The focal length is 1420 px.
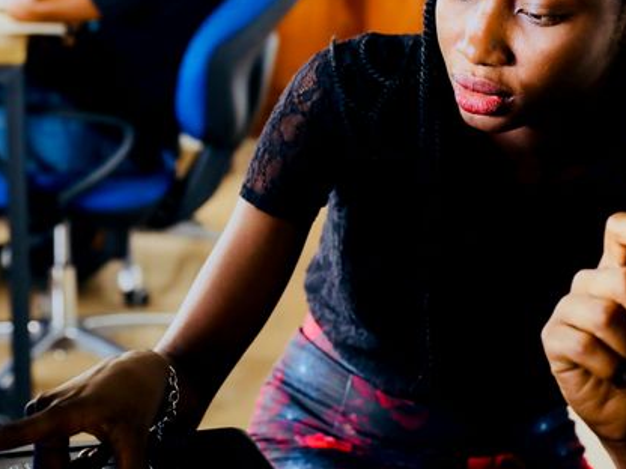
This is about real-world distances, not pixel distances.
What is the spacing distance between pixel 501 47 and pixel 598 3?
0.08 metres

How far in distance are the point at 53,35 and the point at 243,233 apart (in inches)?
51.3

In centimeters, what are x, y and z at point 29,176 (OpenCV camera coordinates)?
(-50, -10, 247)

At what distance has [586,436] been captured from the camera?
107 inches

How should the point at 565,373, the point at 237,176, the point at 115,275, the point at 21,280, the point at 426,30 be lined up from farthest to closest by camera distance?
the point at 237,176 > the point at 115,275 > the point at 21,280 > the point at 426,30 > the point at 565,373

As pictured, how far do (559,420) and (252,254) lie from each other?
35 cm

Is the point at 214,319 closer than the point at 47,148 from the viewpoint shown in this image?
Yes

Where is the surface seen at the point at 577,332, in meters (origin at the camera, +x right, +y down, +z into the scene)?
(0.19, 0.07, 1.03)

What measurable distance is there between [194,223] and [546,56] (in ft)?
7.97

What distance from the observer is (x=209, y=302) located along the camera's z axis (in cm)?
130

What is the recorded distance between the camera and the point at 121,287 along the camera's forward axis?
3172 millimetres

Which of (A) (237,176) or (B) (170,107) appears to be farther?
(A) (237,176)

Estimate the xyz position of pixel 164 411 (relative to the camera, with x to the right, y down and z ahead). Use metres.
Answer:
(-0.12, 0.14, 1.15)

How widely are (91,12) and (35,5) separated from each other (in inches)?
3.9

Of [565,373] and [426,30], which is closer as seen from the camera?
[565,373]

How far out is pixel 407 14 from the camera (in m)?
4.23

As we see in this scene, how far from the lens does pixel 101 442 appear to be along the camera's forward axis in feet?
3.49

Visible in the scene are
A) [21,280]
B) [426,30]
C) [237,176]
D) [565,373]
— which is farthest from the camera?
[237,176]

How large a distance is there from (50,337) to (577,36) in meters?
1.90

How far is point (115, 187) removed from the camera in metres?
2.50

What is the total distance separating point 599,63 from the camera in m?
1.20

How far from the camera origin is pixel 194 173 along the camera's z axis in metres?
2.56

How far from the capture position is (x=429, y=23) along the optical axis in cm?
127
